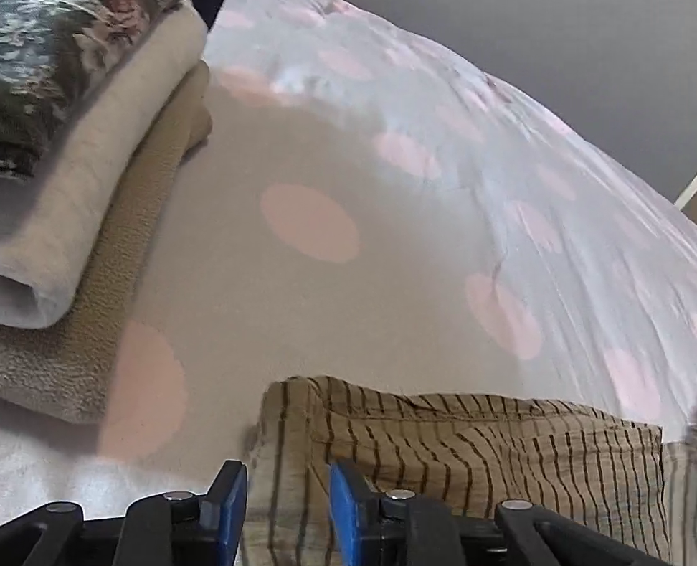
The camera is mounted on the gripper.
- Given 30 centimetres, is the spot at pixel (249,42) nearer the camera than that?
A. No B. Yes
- A.
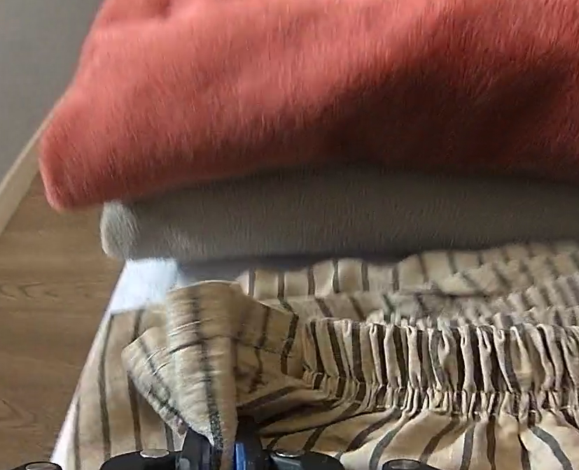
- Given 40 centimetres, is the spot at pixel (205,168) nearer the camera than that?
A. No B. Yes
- B.
